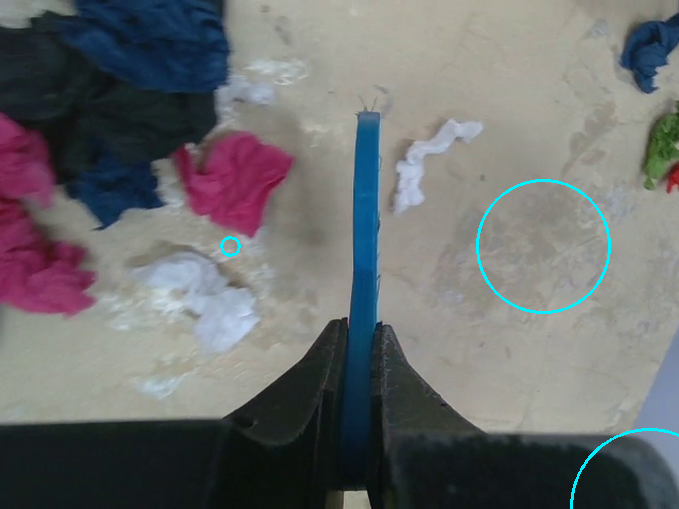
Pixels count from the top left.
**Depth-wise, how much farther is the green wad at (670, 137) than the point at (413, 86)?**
~10.2 centimetres

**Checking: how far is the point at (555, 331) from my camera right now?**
~40.7 centimetres

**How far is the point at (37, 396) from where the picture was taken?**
~24.3 centimetres

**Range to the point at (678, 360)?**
~51.3 centimetres

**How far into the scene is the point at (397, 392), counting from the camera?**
~8.8 centimetres

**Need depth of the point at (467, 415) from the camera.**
~38.9 centimetres

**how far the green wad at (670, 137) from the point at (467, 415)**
~30.9 centimetres

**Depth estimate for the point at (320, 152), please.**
~26.4 centimetres

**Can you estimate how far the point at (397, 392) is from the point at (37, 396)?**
~22.9 centimetres

